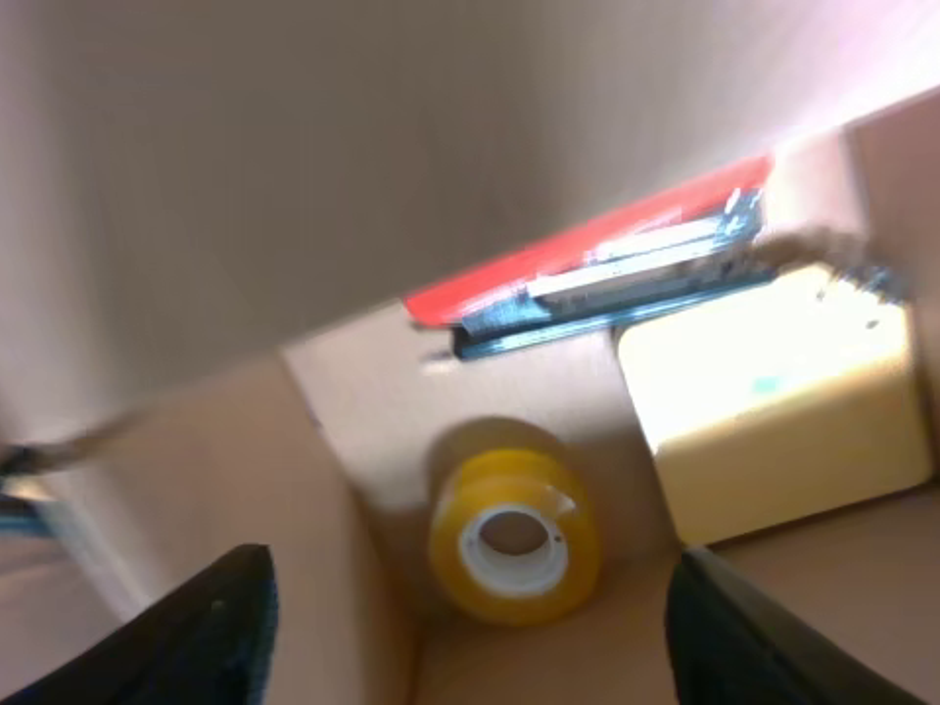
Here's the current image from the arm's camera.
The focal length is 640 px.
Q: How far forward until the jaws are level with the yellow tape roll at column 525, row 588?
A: ~3.4in.
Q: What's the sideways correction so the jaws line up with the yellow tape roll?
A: 0.8in right.
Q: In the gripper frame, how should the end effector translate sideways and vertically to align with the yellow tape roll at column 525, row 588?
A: 0.8in right, then 3.7in down.
